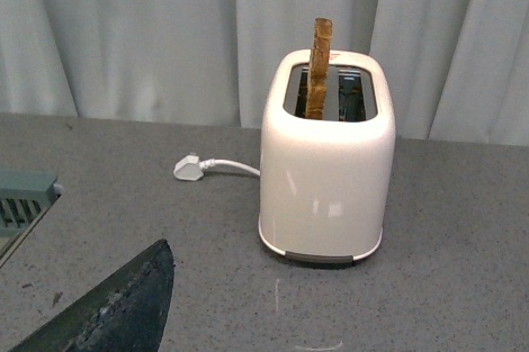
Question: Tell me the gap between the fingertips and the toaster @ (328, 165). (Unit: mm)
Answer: The fingertips are 302 millimetres from the toaster @ (328, 165).

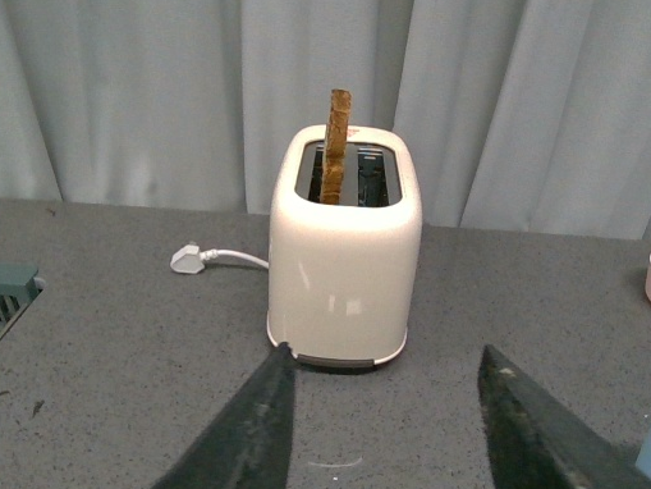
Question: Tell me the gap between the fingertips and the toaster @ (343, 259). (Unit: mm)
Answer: The fingertips are 305 millimetres from the toaster @ (343, 259).

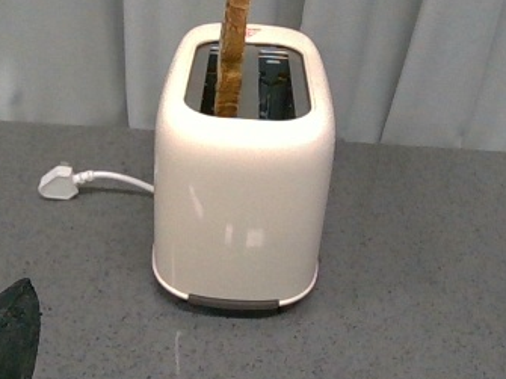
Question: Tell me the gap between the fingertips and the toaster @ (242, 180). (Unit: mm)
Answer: The fingertips are 304 millimetres from the toaster @ (242, 180).

